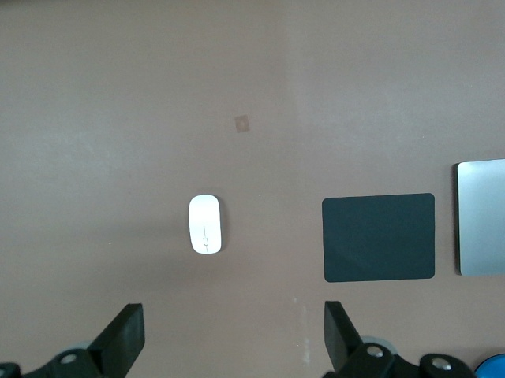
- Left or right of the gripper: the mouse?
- My answer: left.
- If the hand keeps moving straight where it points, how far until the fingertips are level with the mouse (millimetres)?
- 410 mm ahead.
